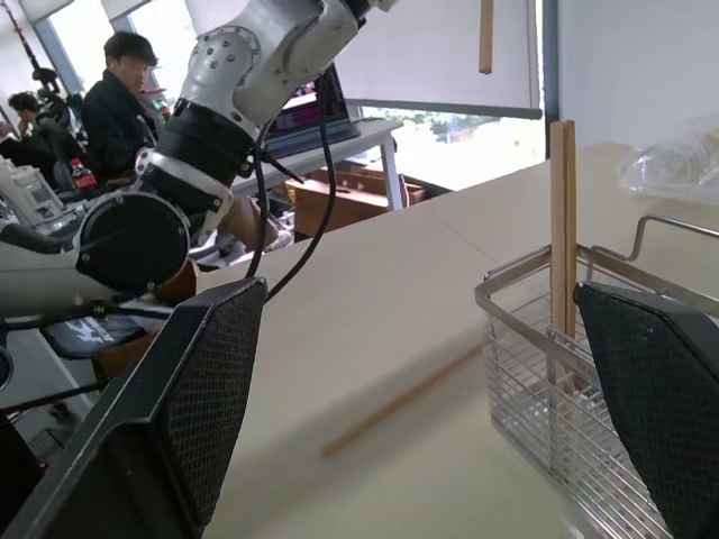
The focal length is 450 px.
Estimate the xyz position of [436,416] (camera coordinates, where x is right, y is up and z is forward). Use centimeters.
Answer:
(7.0, -12.4, 37.3)

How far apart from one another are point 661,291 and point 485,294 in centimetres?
9.5

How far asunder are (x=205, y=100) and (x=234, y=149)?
3.6 cm

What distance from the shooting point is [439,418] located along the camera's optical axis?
371mm

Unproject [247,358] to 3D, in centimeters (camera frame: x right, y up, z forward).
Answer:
(-2.1, -1.7, 8.6)

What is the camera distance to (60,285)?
28.6 cm

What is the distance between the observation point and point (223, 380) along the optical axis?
2.93 inches

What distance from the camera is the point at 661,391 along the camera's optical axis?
7.2cm

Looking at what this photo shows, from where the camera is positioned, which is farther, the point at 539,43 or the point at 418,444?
the point at 539,43

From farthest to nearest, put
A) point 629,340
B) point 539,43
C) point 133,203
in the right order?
point 539,43 > point 133,203 > point 629,340

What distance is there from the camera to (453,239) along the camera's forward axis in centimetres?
64.0

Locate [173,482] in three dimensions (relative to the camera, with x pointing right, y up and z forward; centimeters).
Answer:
(-2.5, -3.0, 6.1)

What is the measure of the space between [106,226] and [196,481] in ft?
0.834

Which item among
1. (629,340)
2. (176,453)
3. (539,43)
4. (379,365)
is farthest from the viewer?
(539,43)

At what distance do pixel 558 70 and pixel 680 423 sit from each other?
1.166 meters

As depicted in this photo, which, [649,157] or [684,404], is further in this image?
[649,157]

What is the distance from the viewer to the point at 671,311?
74 mm

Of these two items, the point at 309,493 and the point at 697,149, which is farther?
the point at 697,149

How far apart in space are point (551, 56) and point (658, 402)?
3.839 feet

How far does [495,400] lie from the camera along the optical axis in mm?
329

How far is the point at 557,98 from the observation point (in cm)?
106.3

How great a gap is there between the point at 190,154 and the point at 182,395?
268 mm

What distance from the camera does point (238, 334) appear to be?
8.3 centimetres
